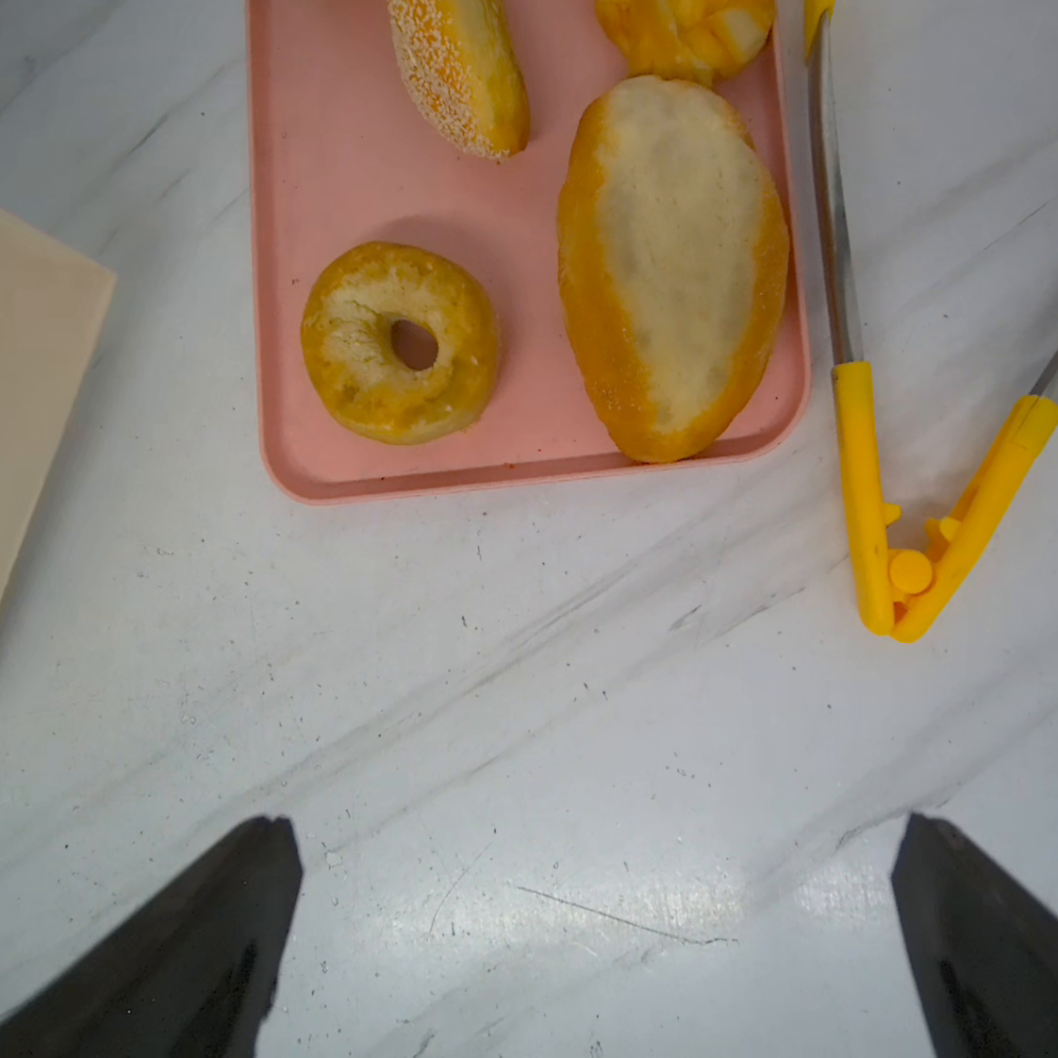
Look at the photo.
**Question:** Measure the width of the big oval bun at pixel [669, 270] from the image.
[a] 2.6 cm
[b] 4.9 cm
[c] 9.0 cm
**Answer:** c

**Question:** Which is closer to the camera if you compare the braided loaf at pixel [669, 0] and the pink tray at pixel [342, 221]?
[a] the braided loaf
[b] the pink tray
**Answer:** a

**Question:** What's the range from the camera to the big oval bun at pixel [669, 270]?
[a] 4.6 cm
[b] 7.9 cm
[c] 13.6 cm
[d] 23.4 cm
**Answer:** d

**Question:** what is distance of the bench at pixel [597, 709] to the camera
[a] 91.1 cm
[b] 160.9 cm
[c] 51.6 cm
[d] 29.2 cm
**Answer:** d

